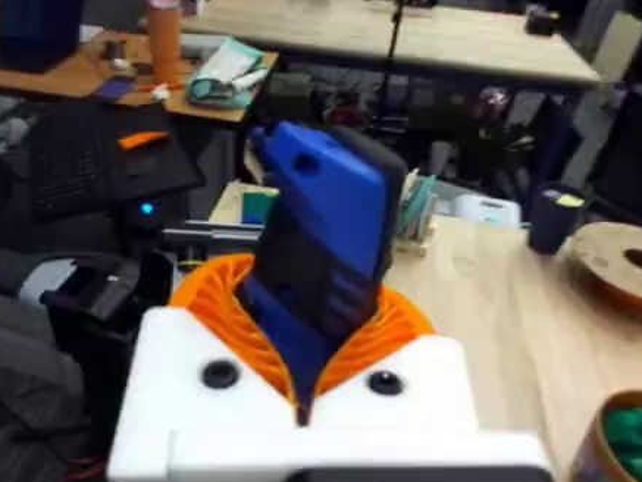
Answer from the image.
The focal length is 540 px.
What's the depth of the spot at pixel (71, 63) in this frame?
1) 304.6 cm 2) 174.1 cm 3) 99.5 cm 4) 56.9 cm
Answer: 2)
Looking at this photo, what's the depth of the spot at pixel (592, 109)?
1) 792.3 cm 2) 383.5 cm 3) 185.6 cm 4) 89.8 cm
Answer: 2)
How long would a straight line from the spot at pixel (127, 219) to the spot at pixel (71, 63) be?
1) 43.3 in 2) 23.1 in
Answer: 1)
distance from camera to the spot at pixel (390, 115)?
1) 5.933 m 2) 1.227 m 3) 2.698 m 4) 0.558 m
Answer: 3)
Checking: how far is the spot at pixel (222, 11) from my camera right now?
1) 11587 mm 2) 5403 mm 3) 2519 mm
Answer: 3)
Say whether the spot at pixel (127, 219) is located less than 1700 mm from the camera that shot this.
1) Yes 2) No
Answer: 1)
